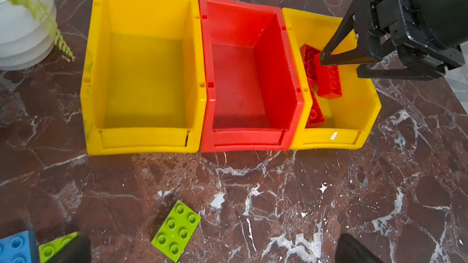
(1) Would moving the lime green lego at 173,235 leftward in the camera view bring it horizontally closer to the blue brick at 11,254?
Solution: yes
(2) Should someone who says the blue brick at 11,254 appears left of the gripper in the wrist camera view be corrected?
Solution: no
